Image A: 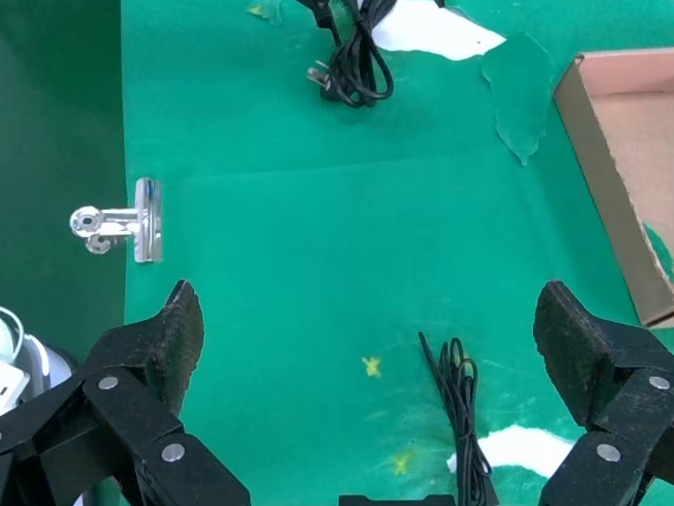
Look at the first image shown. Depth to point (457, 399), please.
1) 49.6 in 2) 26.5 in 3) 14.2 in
3) 14.2 in

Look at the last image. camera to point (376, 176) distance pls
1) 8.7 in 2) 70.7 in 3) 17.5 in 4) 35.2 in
3) 17.5 in

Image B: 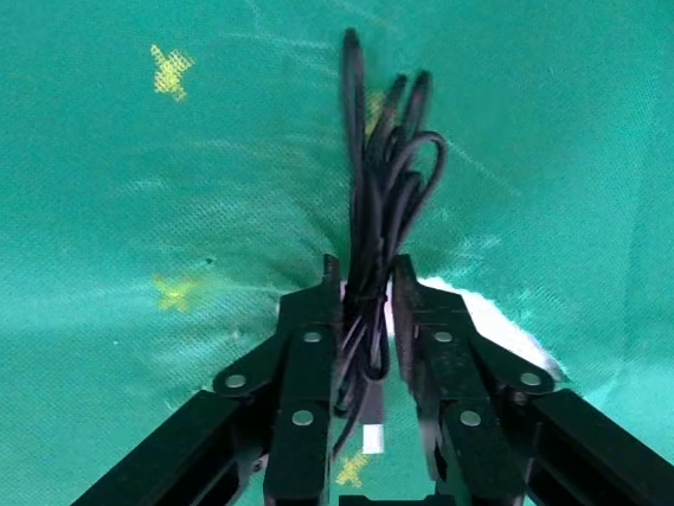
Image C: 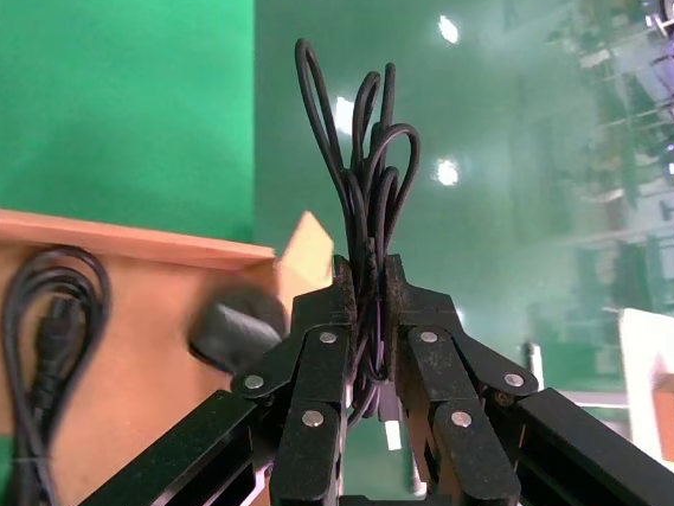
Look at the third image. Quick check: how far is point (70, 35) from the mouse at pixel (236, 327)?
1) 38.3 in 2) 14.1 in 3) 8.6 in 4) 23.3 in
3) 8.6 in

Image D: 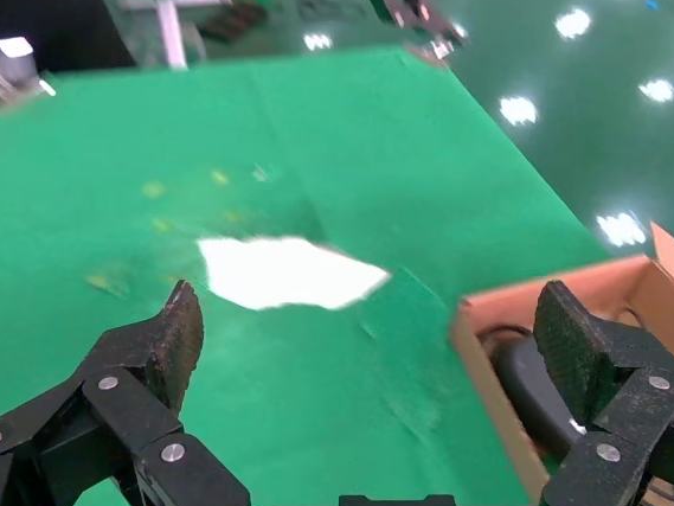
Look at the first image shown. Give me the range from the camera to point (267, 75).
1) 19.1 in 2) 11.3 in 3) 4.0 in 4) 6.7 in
1) 19.1 in

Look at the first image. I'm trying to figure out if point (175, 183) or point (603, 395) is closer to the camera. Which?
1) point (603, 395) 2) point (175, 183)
1) point (603, 395)

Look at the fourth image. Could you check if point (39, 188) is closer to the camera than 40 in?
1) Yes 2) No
1) Yes

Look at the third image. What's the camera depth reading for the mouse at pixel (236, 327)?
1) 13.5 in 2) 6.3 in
1) 13.5 in

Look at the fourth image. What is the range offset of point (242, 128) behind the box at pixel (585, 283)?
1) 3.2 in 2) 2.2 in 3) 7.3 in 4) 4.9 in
3) 7.3 in

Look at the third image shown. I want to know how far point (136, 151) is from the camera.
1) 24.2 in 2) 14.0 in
2) 14.0 in

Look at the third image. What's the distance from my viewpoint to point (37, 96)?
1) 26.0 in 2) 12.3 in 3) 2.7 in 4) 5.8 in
2) 12.3 in

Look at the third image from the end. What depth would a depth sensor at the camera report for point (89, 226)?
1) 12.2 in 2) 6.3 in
2) 6.3 in

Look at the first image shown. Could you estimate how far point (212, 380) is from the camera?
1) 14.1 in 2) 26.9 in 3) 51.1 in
1) 14.1 in

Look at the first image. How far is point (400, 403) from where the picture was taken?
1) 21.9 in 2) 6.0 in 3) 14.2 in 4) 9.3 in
3) 14.2 in

